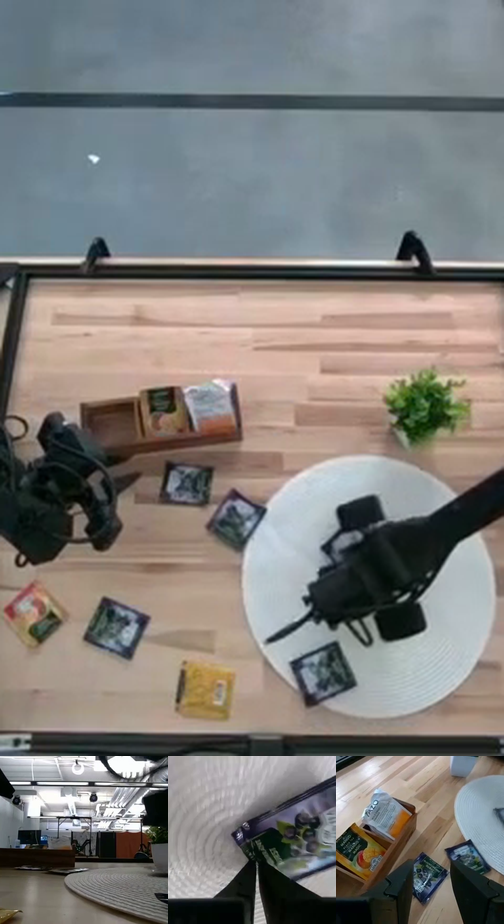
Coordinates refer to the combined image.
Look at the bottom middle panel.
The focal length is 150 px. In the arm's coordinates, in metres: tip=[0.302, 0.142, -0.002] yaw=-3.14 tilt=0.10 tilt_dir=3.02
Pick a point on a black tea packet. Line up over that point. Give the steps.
Black tea packet: at (304, 837)
Where the gripper would land: (257, 862)
Gap right in the picture ≈ 0.028 m
Gap up in the picture ≈ 0.023 m
Picture right, in the arm's axes = (cos(yaw), sin(yaw)) = (cos(-3.14), sin(-3.14)) = (-1.000, -0.002)
Picture up, in the arm's axes = (-sin(yaw), cos(yaw)) = (0.002, -1.000)
Move = gap right * picture right + gap up * picture up = 0.028 * (-1.000, -0.002) + 0.023 * (0.002, -1.000) = (-0.028, -0.023) m
New position = tip + move = (0.302, 0.142) + (-0.028, -0.023) = (0.274, 0.119) m
Length of the move = sqrt((-0.028)^2 + (-0.023)^2) = 0.036 m
Lined up before the move (within 0.02 m)? 0.036 >= 0.02, so no
